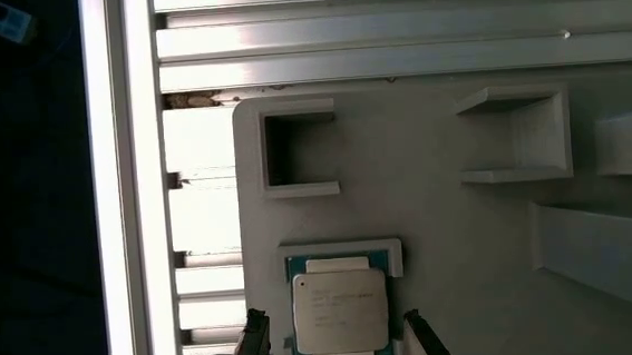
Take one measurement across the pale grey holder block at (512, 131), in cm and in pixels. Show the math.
Actual size ≈ 3.8 cm
Edge pixels: (510, 87), (516, 181)
Size in pixels = sqrt((516 - 510)^2 + (181 - 87)^2) = 94 px
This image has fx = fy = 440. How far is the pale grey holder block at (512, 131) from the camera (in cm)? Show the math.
Depth = focal length * actual size / size in pixels = 440 * 3.8 / 94 = 17.8 cm
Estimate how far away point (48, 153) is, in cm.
104.3
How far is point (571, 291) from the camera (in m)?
0.216
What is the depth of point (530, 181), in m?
0.214
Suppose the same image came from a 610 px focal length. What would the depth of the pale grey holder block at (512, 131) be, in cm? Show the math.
Depth = focal length * actual size / size in pixels = 610 * 3.8 / 94 = 24.7 cm
